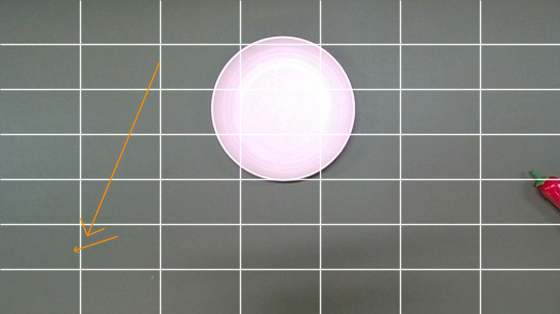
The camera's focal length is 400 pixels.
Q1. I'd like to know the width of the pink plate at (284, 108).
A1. About 19.9 centimeters

